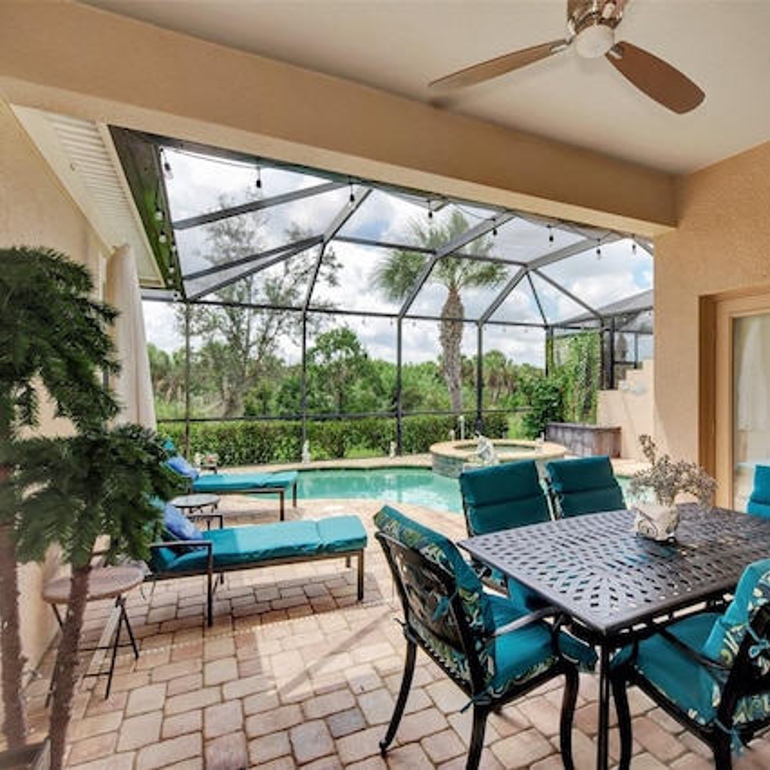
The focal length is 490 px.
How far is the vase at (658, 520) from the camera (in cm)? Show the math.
Edge pixels: (633, 521), (679, 521)
Physical size ~ 22.0 cm
Size in the image = 679 - 633 = 46 px
Depth = focal length * physical size / size in the image = 490 * 22.0 / 46 = 234.3 cm
